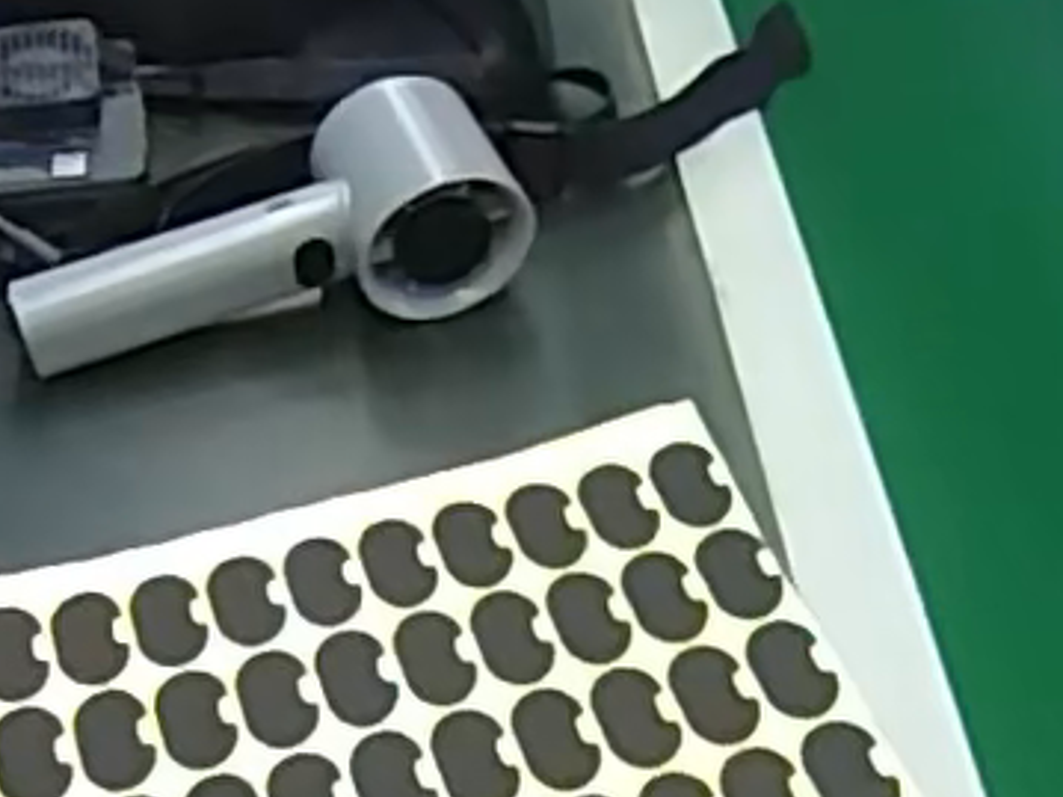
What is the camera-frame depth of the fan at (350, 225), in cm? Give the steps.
Edge pixels: (34, 375), (480, 122)
Real size parallel to the image plane ≈ 16.1 cm
Apparent size = √((480 − 34)² + (375 − 122)²) = 513 px
Focal length ≈ 1740 px
Depth = focal length × real size ÷ apparent size = 1740 × 16.1 ÷ 513 = 54.6 cm
